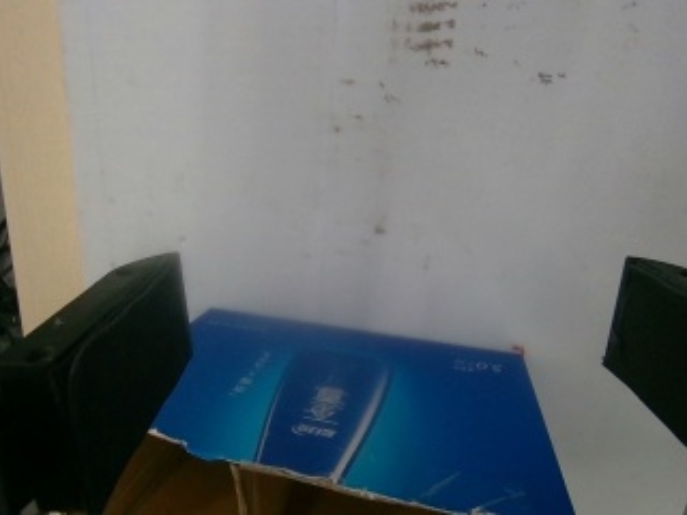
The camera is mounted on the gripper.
estimated 3D distance, the spot at 308,284 to the spot at 344,155 (m):
0.100
estimated depth of the carton @ 370,408 (m):
0.260
lens-to-spot at 333,28 distance (m):
0.302
Euclidean distance the carton @ 370,408 to the spot at 235,340 (m):
0.114
Euclidean distance the spot at 108,101 to the spot at 217,331 (m):
0.187
depth of the spot at 235,340 (m):
0.325
